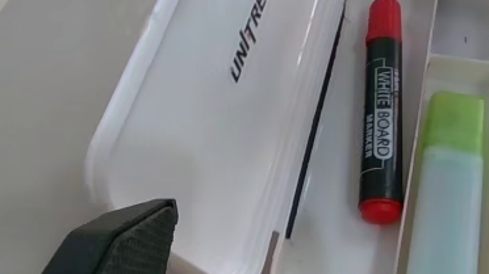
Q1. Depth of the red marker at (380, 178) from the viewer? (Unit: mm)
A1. Depth: 211 millimeters.

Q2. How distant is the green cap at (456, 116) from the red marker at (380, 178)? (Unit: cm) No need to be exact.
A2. Looks like 4 centimeters.

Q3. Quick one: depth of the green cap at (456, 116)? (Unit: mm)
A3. 222 millimeters, roughly.

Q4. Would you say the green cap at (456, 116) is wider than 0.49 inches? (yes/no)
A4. Yes.

